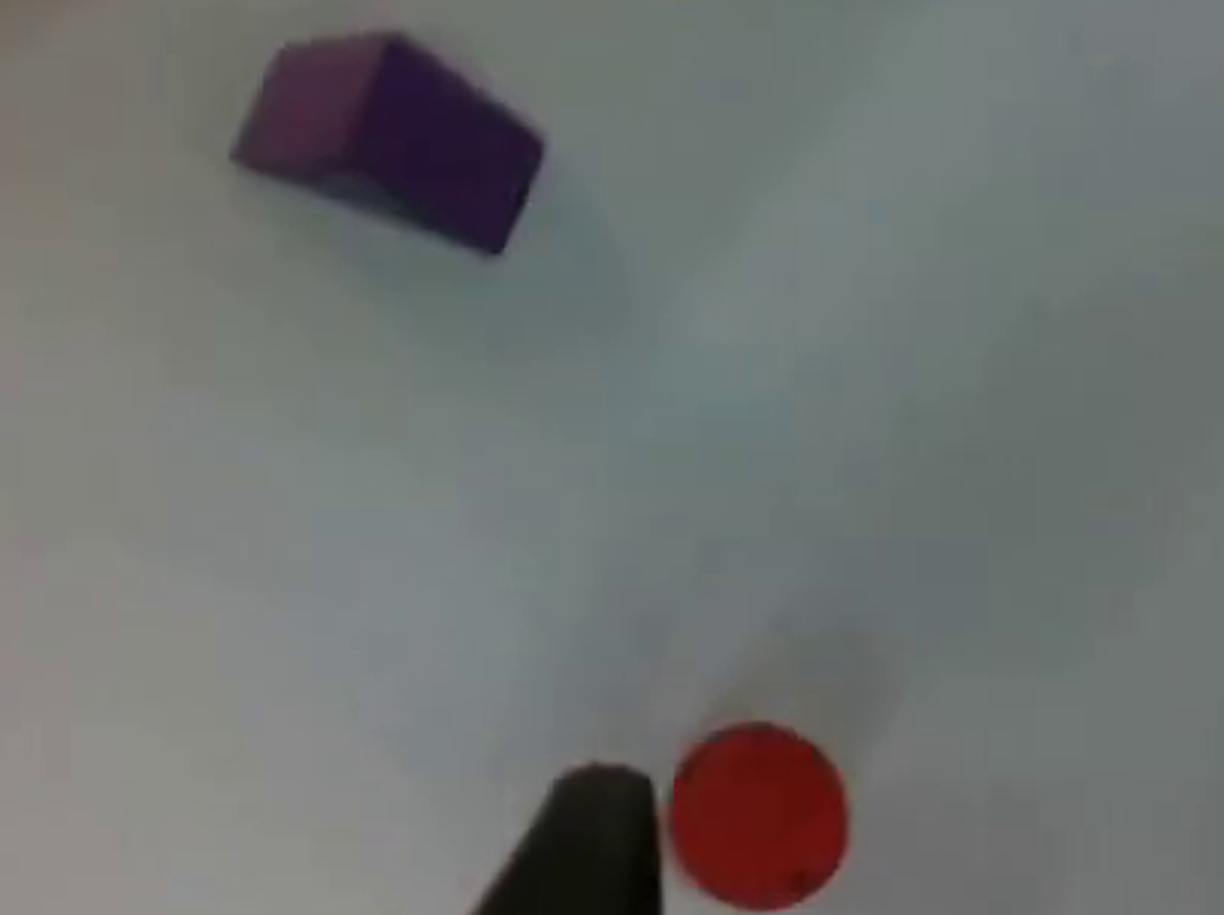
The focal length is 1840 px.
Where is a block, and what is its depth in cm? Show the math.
Pixel: (361, 119)
Endpoints: (268, 81), (532, 176)
Size in the image = sqrt((532 - 268)**2 + (176 - 81)**2) = 281 px
True size ~ 5.6 cm
Distance = focal length * true size / size in the image = 1840 * 5.6 / 281 = 36.7 cm
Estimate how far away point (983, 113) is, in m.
0.393
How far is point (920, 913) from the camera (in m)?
0.346
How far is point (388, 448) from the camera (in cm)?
36.5
